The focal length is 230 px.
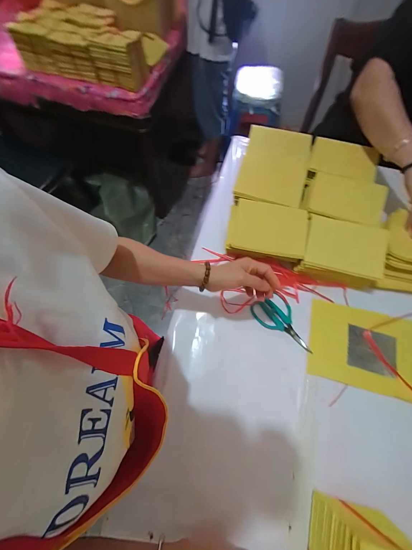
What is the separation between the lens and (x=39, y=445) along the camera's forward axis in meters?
0.162

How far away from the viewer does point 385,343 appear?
0.497 metres

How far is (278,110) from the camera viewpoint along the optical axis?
145.0 cm

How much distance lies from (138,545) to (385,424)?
0.483 m

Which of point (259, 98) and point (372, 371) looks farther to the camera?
point (259, 98)

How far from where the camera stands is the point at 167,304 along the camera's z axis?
4.693 ft

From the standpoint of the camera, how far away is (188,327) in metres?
0.502

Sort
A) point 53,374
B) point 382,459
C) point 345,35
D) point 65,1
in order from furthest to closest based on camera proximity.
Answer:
point 65,1 > point 345,35 > point 382,459 > point 53,374

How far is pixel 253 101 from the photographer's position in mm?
1399

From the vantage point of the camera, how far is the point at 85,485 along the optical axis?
0.601 ft

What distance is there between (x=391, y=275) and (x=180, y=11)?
56.75 inches

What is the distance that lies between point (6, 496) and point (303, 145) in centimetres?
84.9

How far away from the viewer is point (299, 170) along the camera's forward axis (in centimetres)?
75.6

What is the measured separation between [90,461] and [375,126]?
0.921 m

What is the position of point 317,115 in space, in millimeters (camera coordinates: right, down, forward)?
(558, -795, 1179)

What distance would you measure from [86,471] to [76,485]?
0.034 ft

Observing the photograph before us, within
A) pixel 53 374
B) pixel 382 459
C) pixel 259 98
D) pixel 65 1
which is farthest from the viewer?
pixel 259 98

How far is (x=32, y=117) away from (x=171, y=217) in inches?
36.03

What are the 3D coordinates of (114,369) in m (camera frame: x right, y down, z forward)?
(-0.091, 0.094, 0.223)

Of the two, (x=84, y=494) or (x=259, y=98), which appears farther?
(x=259, y=98)

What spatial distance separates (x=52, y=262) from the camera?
0.646 ft

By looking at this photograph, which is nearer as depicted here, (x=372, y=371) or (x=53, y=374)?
(x=53, y=374)

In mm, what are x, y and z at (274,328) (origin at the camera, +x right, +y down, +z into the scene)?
(151, 120, 504)
